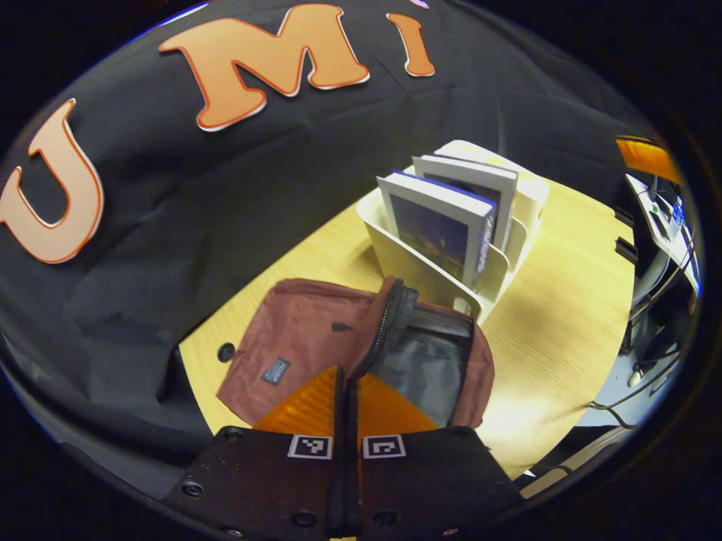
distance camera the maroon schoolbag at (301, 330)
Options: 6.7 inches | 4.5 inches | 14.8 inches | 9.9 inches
14.8 inches
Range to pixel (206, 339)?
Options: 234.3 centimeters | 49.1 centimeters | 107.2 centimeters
49.1 centimeters
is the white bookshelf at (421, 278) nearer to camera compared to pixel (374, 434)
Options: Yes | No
No
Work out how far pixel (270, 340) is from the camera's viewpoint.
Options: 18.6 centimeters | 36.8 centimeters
36.8 centimeters
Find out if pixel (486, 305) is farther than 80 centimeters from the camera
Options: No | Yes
No
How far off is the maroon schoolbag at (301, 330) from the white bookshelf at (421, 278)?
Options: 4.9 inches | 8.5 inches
8.5 inches
